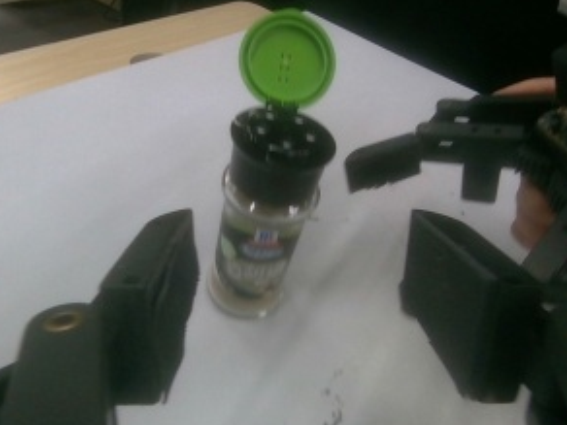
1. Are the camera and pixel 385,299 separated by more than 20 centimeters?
yes
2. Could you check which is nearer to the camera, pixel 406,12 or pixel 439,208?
pixel 439,208
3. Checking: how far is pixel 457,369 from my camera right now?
7.7 centimeters
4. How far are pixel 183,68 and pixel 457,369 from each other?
37.1 centimeters
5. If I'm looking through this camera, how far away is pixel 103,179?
26.6 centimeters
